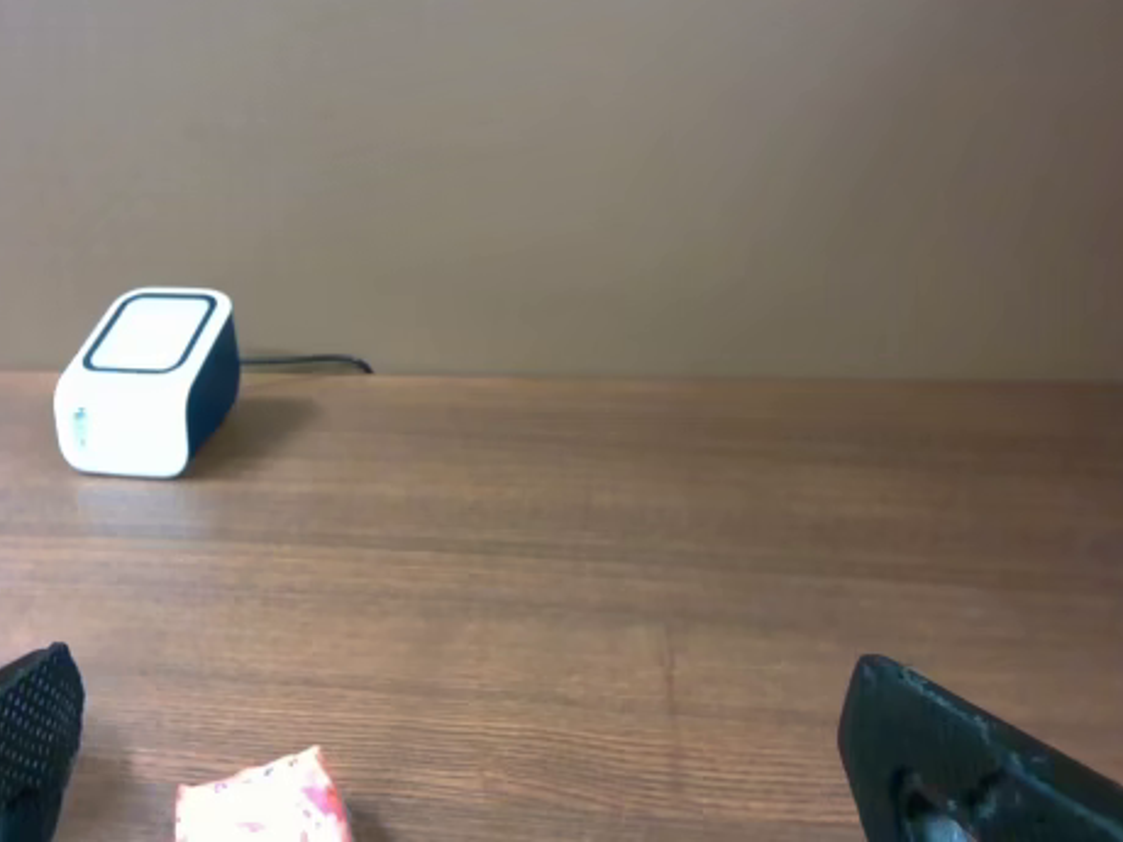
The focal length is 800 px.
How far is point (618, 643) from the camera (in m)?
0.36
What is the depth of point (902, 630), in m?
0.36
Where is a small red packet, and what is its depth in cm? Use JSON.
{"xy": [277, 804], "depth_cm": 25.5}
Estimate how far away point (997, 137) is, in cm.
52.5
